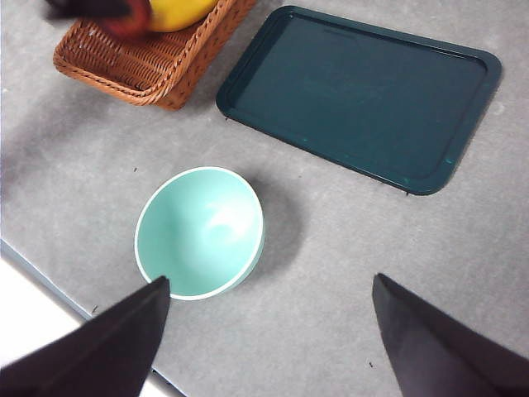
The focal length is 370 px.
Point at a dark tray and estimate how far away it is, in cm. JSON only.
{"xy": [384, 102], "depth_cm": 38.0}
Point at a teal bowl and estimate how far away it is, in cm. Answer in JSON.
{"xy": [199, 237], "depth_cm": 38.1}
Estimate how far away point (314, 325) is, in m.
0.323
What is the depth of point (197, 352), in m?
0.342
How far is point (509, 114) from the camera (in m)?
0.346
